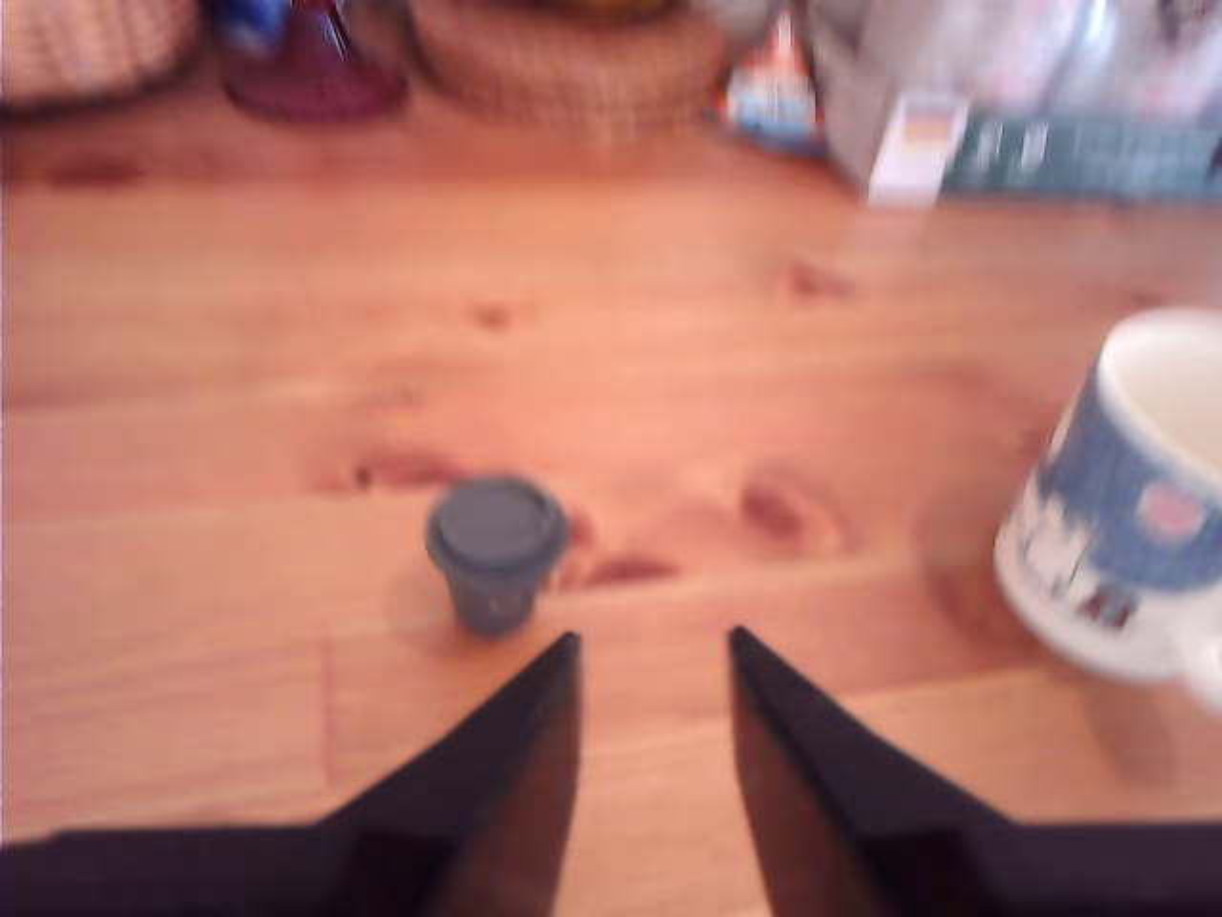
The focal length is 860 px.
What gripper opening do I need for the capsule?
Measured across, the capsule comes to 33 millimetres.
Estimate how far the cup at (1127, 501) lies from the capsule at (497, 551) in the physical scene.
The real-world distance between the capsule and the cup is approximately 164 millimetres.
